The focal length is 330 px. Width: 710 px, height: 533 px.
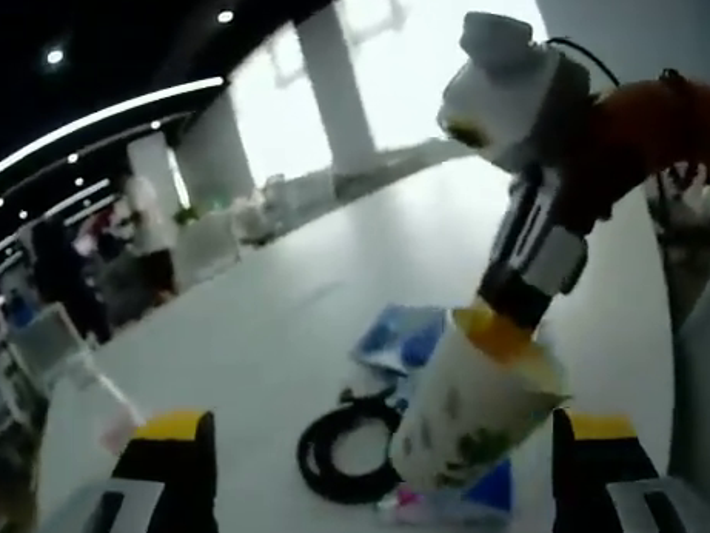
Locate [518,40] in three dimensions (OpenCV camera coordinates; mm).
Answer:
(74, -108, 113)

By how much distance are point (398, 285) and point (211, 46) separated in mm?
4135

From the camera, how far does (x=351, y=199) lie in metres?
2.867

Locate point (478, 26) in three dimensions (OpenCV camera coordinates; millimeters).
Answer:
(56, -115, 117)

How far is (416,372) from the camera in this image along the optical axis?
12.93 inches

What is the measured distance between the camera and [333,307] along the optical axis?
552 mm

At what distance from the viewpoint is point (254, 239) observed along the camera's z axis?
3.087m

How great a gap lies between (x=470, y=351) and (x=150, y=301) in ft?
9.475

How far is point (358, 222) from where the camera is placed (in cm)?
108.1

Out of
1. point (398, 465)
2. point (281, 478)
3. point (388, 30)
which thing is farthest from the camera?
point (388, 30)

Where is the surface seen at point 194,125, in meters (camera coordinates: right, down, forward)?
(-2.891, -2.508, 4.957)

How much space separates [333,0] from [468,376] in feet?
11.264

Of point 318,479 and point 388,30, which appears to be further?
point 388,30

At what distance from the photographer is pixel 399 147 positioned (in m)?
2.699

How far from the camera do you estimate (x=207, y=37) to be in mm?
2775

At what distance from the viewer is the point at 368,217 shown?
3.574ft

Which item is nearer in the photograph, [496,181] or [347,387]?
[347,387]

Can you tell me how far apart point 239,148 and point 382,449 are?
481.2 centimetres

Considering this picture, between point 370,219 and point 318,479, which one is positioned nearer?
point 318,479

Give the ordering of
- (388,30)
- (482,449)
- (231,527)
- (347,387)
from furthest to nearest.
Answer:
(388,30) → (347,387) → (231,527) → (482,449)

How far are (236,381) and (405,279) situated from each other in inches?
12.83

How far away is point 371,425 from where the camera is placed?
28.5 centimetres

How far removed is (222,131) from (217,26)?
6.364 ft
